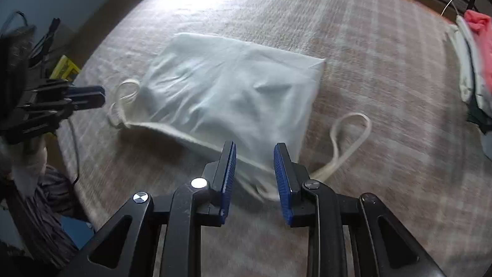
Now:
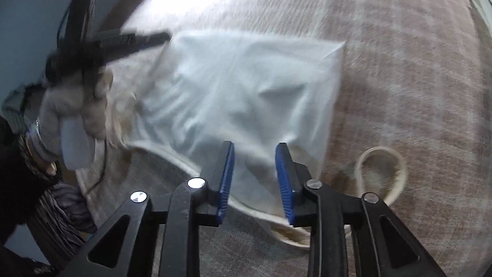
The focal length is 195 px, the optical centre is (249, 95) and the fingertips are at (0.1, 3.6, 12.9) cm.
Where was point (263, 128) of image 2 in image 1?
[256, 114]
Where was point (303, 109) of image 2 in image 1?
[289, 103]
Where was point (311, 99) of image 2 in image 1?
[296, 96]
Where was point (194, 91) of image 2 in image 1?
[199, 82]
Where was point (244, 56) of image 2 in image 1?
[244, 60]
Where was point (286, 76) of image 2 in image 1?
[278, 77]
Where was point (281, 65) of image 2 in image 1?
[275, 69]
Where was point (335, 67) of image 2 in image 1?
[316, 76]
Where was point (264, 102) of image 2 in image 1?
[259, 94]
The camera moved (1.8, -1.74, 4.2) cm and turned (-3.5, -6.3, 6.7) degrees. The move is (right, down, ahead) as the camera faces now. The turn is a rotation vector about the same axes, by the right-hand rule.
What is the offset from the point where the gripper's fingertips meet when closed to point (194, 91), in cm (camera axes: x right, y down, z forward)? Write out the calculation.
Match in image 1: (199, 82)
Lens distortion: small
Without the rotation = (199, 82) rotated by (3.5, 6.3, -6.7) degrees = (219, 75)
Disparity in x = 219 - 194 = 25 px
Pixels from centre = 219 - 249 = -30 px
Depth = (focal length * move right - pixels from centre * move ahead) / disparity = (195 * 1.8 - (-30) * 4.2) / 25 = (351 - (-126)) / 25 = 477 / 25 = 19.1 cm
Right of the camera ≈ -5.6 cm
Down from the camera ≈ -0.4 cm
Offset = (right, down, depth) - fingertips = (-5.6, -0.4, 19.1) - (0.1, 3.6, 12.9) = (-5.7, -4.0, 6.2) cm
Between the fingers? no
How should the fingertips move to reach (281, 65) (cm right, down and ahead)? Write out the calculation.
Match in image 1: (275, 69)
Lens distortion: too large to triangulate
Estimated depth ≈ 16.2 cm
Right of the camera = (x - centre x) * depth / focal length = (281 - 249) * 16.2 / 195 = 2.7 cm
Down from the camera = (y - centre y) * depth / focal length = (65 - 95) * 16.2 / 195 = -2.5 cm
Offset = (right, down, depth) - fingertips = (2.7, -2.5, 16.2) - (0.1, 3.6, 12.9) = (2.6, -6.1, 3.3) cm
Between the fingers? no
